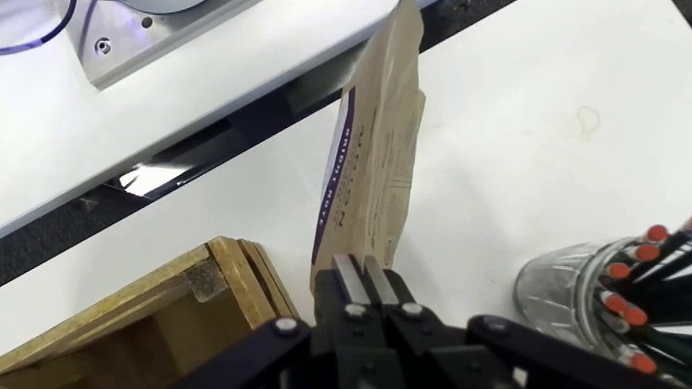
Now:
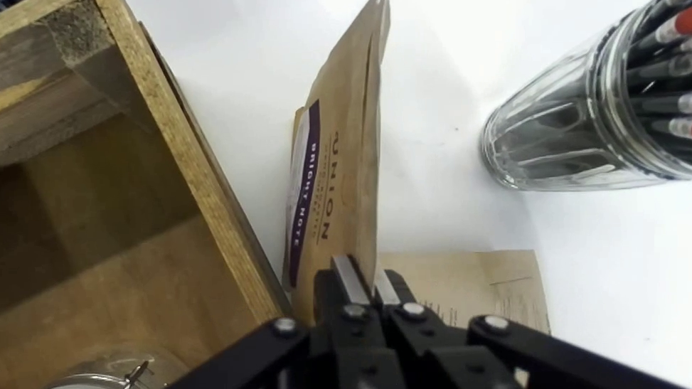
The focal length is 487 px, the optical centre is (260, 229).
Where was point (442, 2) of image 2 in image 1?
[474, 178]
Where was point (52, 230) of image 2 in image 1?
[175, 366]
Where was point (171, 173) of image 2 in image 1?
hidden
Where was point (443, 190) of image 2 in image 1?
hidden
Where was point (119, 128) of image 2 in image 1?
hidden
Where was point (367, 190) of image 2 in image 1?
out of view
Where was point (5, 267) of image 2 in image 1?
out of view
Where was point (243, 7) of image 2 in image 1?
[313, 190]
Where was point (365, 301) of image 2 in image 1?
on the gripper
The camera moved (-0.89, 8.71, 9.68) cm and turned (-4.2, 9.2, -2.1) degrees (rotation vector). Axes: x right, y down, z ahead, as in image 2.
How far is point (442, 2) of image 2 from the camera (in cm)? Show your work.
In image 1: (474, 178)
Lens distortion: small
Corrected for the turn = (474, 178) rotated by (4.2, -9.2, 2.1) degrees = (390, 151)
Disparity in y = 151 - 2 = 149 px
Pixels from centre = 151 - 229 = -78 px
Depth = (focal length * move down - pixels from centre * move ahead) / disparity = (487 * 8.71 - (-78) * 9.68) / 149 = (4241.77 - (-755.04)) / 149 = 4996.81 / 149 = 33.5 cm
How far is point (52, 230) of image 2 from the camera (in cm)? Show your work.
In image 1: (175, 366)
Lens distortion: small
Corrected for the turn = (175, 366) rotated by (4.2, -9.2, 2.1) degrees = (89, 328)
Disparity in y = 328 - 230 = 98 px
Pixels from centre = 328 - 229 = 99 px
Depth = (focal length * move down - pixels from centre * move ahead) / disparity = (487 * 8.71 - 99 * 9.68) / 98 = (4241.77 - 958.32) / 98 = 3283.45 / 98 = 33.5 cm
